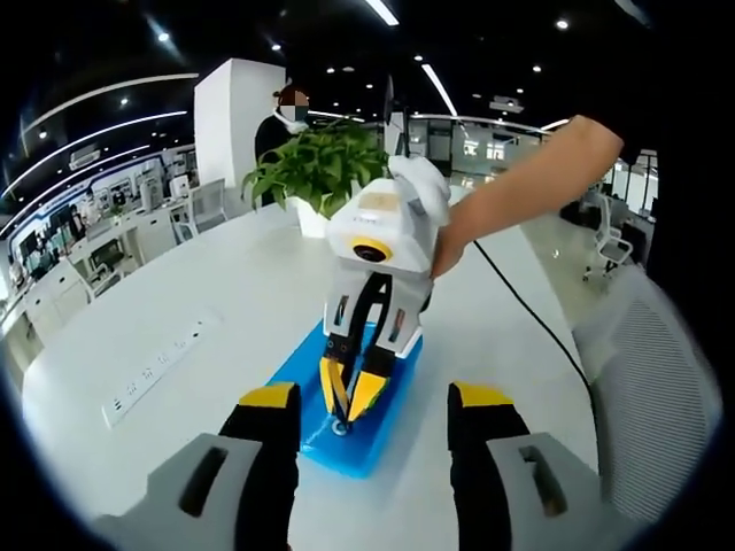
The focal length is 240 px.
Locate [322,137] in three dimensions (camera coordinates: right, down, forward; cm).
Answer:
(-13.3, -37.0, 56.0)

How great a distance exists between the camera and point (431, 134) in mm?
5161

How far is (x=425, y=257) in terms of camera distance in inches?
6.16

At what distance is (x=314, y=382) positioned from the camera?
0.26 meters

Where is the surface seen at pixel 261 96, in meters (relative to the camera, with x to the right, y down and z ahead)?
(-1.495, -2.418, 2.351)

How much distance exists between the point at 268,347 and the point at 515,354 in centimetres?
34.7

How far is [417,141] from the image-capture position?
5374 millimetres

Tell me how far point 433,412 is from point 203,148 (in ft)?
12.50

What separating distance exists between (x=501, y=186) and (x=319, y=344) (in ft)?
0.89

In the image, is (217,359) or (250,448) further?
(217,359)

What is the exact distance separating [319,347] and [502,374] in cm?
23.1

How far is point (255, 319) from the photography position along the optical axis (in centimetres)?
36.3

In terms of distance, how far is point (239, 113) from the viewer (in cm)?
217.7

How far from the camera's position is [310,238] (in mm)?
686

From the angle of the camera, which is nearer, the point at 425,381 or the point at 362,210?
the point at 362,210

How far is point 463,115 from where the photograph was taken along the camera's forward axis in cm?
458.3

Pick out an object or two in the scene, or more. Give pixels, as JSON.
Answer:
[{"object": "container", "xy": [364, 444]}, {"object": "person", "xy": [280, 121]}]

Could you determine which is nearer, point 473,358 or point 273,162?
point 473,358
